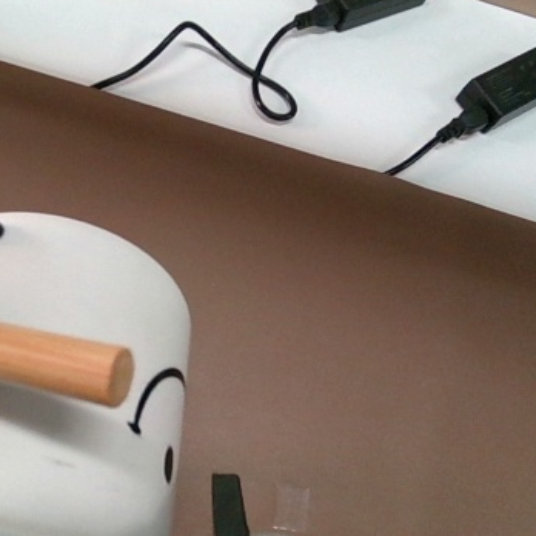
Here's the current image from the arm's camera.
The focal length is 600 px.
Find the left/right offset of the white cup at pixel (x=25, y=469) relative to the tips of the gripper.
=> Maybe 23mm to the left.
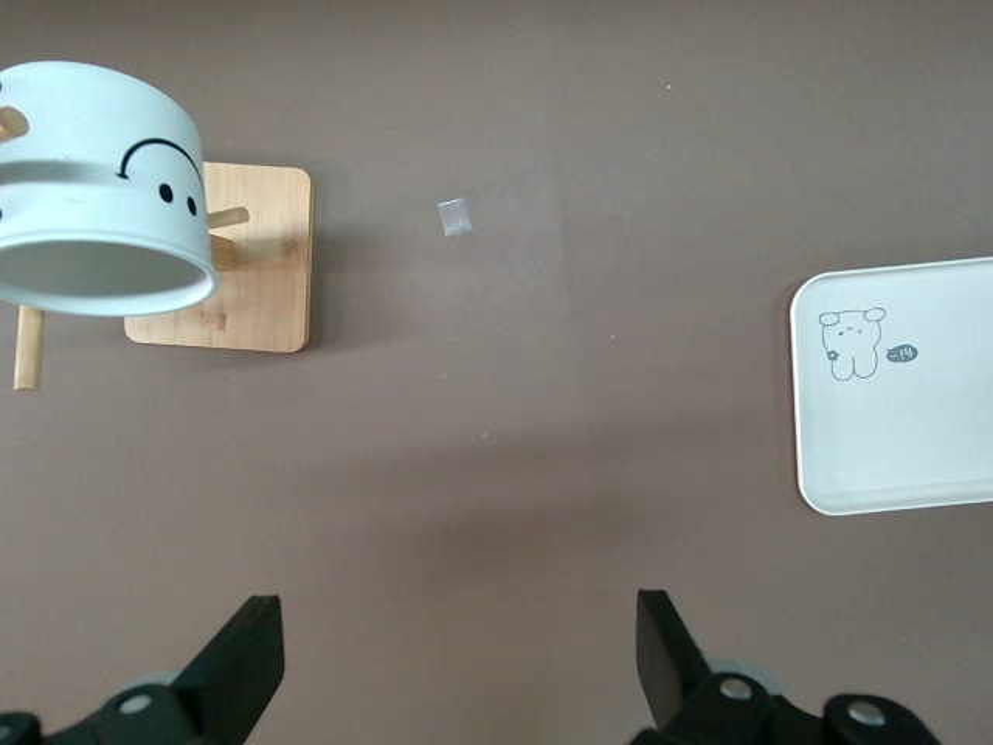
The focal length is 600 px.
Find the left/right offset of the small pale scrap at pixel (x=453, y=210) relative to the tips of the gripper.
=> Maybe 32mm to the left.
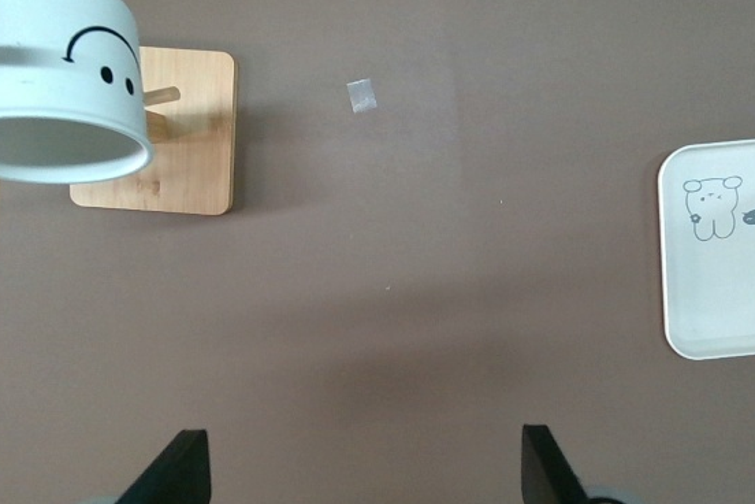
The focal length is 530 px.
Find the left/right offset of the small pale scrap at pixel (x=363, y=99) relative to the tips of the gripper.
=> Maybe 29mm to the left.
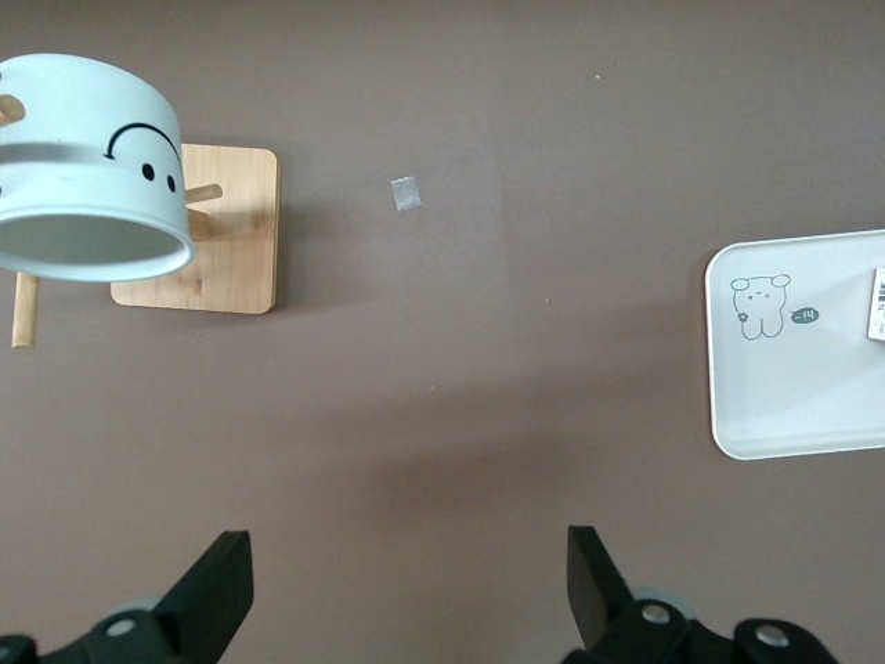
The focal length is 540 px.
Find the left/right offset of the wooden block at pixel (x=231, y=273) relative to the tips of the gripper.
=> Maybe 201mm to the left.
